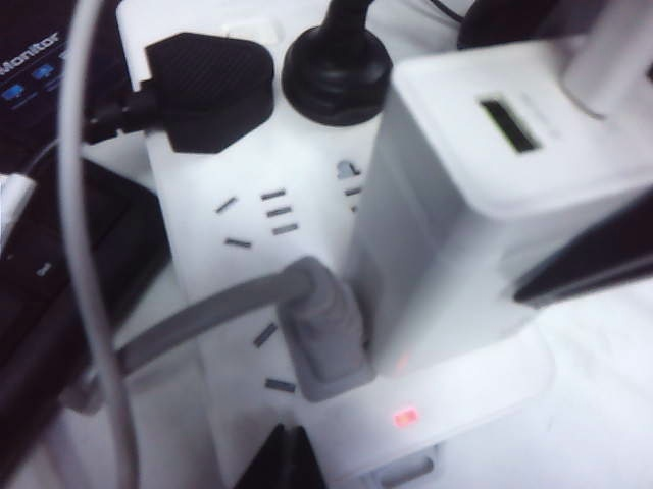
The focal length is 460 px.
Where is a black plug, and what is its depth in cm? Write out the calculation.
Position in the image: (208, 88)
Edge pixels: (175, 150), (188, 32)
Apparent size = √((188 - 175)² + (150 - 32)²) = 119 px
True size ≈ 3.6 cm
Distance = focal length × true size / apparent size = 460 × 3.6 / 119 = 13.9 cm
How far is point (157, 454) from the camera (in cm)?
13.7
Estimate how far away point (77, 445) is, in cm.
13.8
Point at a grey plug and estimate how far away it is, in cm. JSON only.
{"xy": [320, 332], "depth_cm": 9.4}
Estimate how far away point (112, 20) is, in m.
0.217
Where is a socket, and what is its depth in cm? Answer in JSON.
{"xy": [279, 213], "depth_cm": 14.0}
